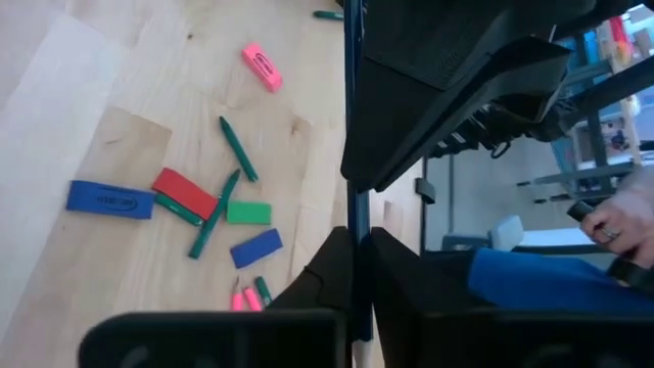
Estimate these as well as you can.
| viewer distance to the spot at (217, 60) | 31 cm |
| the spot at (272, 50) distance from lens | 36 cm |
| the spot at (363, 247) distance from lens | 10 cm |
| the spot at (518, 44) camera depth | 11 cm |
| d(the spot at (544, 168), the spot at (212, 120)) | 471 cm |
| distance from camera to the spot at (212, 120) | 30 cm |
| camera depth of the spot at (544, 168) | 409 cm |
